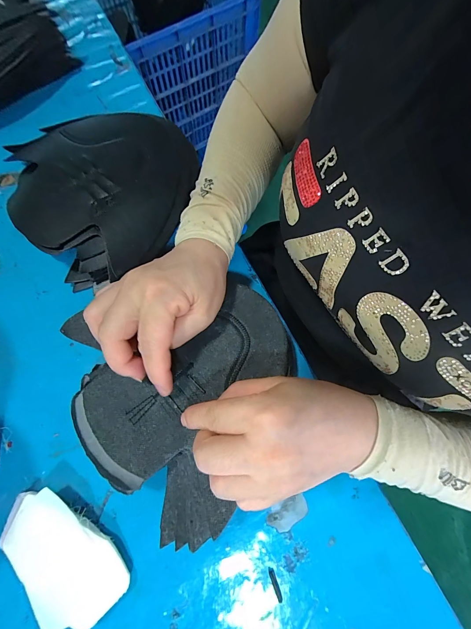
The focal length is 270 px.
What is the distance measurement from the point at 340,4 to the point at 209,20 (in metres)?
0.661

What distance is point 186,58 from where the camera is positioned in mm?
652

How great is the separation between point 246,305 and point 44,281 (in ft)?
0.738

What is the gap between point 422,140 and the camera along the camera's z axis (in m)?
0.138

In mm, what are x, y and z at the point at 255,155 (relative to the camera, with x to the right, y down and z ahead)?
(20, -157, 267)

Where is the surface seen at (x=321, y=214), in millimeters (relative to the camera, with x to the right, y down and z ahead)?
(60, -69, 187)

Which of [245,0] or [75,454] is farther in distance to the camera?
[245,0]

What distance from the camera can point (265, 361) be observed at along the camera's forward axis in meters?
0.227

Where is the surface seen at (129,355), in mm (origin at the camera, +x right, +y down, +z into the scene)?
(-78, 31, 194)

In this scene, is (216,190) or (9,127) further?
(9,127)

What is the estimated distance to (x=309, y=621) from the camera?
0.661ft

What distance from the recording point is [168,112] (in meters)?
0.745

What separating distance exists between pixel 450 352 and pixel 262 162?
0.232 meters

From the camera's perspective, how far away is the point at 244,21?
654 millimetres

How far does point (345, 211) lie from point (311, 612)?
0.306m

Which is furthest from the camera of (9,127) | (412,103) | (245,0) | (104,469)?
(245,0)

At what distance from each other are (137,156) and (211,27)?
22.90 inches

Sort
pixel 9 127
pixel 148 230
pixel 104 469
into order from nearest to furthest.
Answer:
pixel 104 469 < pixel 148 230 < pixel 9 127

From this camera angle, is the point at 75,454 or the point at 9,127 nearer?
the point at 75,454

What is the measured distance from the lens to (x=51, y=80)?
375 millimetres

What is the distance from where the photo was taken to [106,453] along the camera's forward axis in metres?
0.202

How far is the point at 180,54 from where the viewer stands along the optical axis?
0.630 metres

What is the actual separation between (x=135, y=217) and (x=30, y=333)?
0.534 feet
